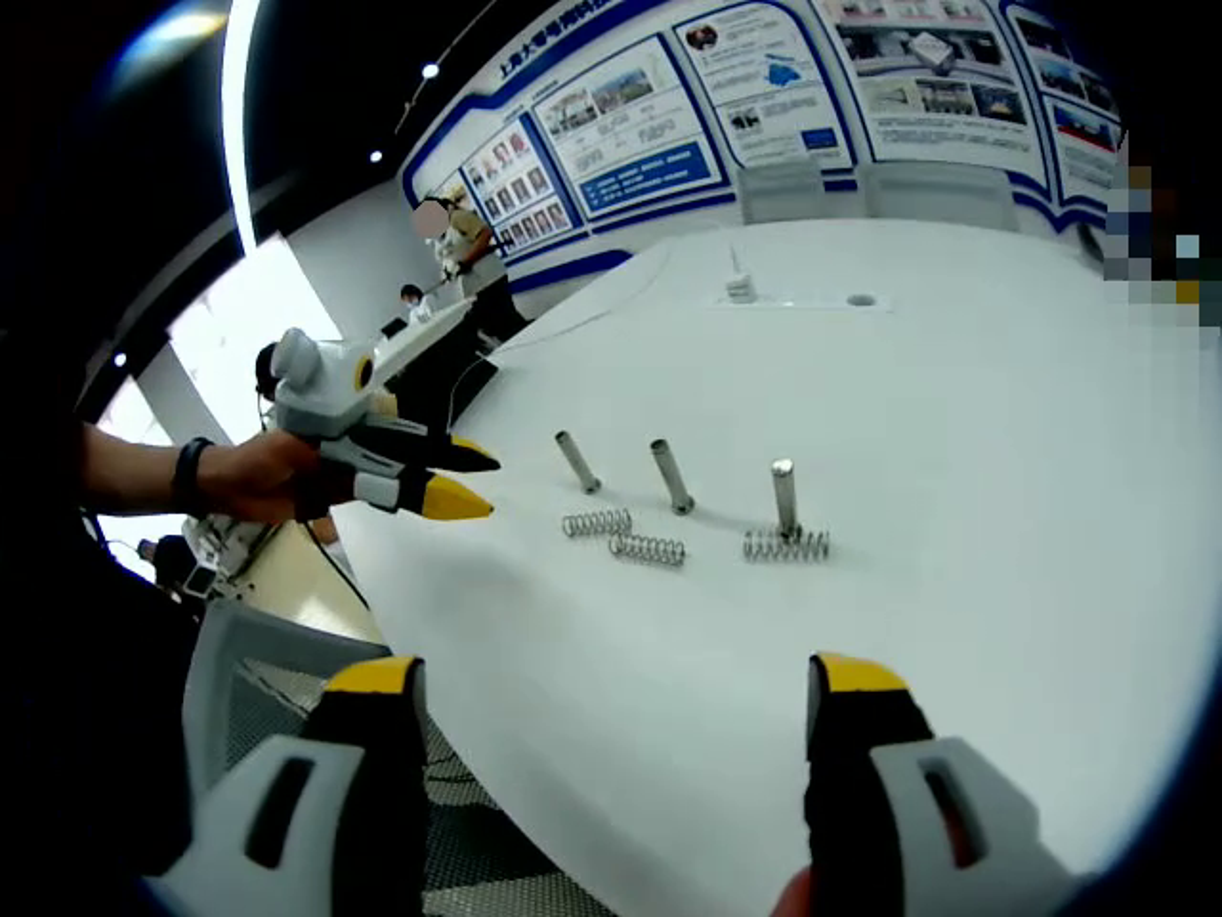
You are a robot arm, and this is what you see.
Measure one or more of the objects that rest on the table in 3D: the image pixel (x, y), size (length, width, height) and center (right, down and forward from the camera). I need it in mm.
- silver metal tube: [783, 482], [13, 6, 58], [99, 26, 209] mm
- silver metal tube: [682, 501], [14, 13, 56], [42, 15, 263] mm

